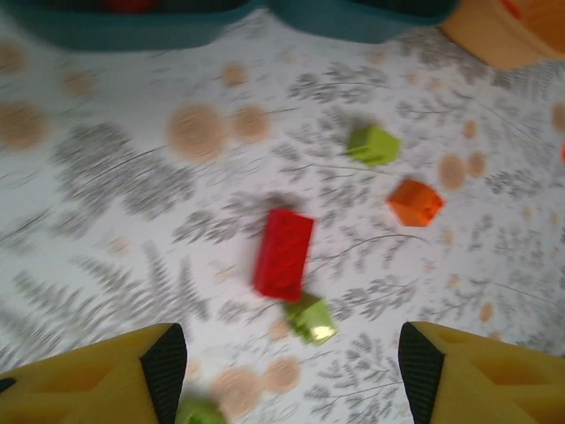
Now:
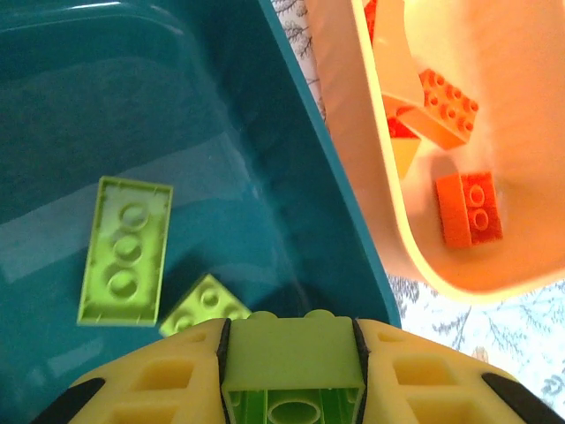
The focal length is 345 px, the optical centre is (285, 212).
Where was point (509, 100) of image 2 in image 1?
out of view
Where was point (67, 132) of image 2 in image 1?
out of view
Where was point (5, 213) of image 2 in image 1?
out of view
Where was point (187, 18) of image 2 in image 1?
out of view
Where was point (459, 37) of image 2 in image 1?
out of view
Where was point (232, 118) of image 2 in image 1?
out of view
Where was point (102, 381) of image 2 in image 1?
on the gripper
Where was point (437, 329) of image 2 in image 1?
[454, 91]
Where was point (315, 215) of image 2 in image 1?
out of view
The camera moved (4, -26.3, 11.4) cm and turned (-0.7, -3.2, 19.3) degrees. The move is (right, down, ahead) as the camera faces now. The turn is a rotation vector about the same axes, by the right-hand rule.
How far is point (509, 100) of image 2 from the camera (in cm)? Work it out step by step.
Same point in image 1: out of view, so can't triangulate
Depth ≈ 25.0 cm
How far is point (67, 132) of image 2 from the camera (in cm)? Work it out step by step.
Same point in image 1: out of view, so can't triangulate
Depth ≈ 16.4 cm
